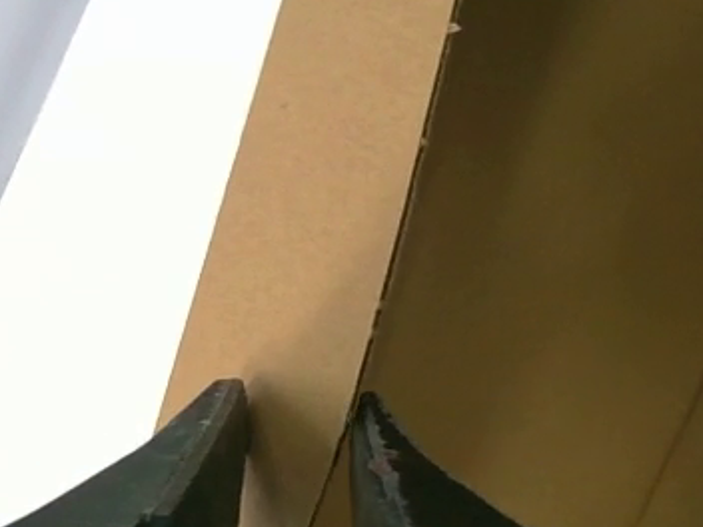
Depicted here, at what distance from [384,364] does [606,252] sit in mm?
76

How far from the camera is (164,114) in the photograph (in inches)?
18.17

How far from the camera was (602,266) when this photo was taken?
0.772 ft

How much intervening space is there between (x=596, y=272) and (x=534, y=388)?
0.128 feet

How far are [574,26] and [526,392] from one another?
10.4cm

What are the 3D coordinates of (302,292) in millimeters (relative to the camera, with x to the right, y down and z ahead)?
(-8, 5, 133)

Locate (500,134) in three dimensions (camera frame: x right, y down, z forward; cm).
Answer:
(3.8, -3.3, 20.6)

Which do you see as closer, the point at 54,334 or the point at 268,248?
the point at 268,248

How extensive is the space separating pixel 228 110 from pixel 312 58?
297 mm

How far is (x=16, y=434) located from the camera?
545mm

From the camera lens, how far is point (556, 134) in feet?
0.69

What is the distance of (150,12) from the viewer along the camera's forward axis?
47.7 centimetres

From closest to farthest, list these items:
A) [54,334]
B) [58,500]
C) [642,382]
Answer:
1. [58,500]
2. [642,382]
3. [54,334]

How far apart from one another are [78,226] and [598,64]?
1.275 feet

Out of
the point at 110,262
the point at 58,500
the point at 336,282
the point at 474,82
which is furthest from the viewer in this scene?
the point at 110,262

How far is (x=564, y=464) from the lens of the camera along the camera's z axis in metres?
0.25

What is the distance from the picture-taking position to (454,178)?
20.4cm

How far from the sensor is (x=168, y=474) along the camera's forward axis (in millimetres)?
96

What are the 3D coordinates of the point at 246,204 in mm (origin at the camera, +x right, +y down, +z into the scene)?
(-19, -10, 141)

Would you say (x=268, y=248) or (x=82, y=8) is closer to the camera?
(x=268, y=248)

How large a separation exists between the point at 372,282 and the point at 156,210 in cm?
35.4

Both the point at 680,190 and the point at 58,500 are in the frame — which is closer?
the point at 58,500

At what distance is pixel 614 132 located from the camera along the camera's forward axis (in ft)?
0.72
